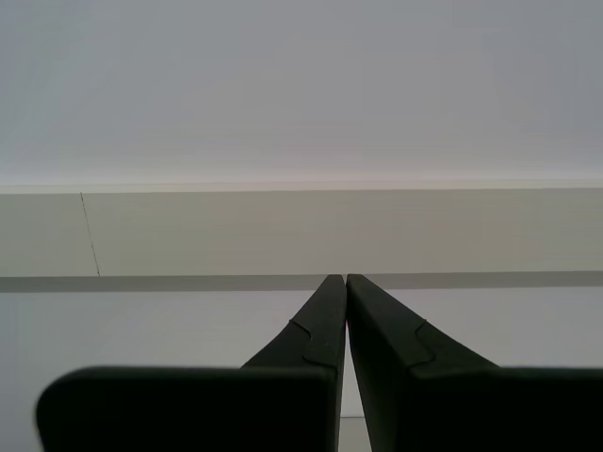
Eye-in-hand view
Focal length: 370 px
How far does pixel (428, 91) lie from the point of view of this shot?
a. 7.5 cm b. 3.5 cm c. 35.4 cm d. 16.3 cm
-> c
Can you tell how far pixel (211, 194) is from the camera?
a. 19.9 cm b. 40.5 cm c. 82.7 cm
-> b
For this image, determine the depth of pixel (511, 47).
a. 75.0 cm b. 35.0 cm
-> b
From pixel (526, 27), how far is pixel (428, 91)?
a. 103.6 cm b. 49.4 cm c. 23.6 cm d. 11.2 cm
-> d
Please tell me the depth of pixel (362, 256) as seen from the camera.
a. 73.5 cm b. 42.9 cm
-> b
How far into the scene is pixel (93, 31), counting from the camera?
a. 24.2 cm b. 36.4 cm
-> b
